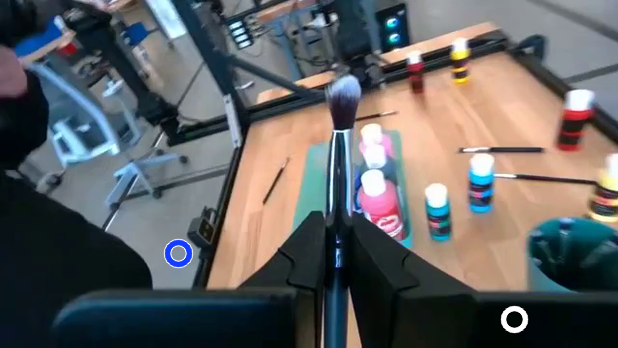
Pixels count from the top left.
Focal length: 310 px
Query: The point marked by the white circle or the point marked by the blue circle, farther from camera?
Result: the point marked by the blue circle
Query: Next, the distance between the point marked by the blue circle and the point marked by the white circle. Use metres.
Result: approximately 2.07 metres
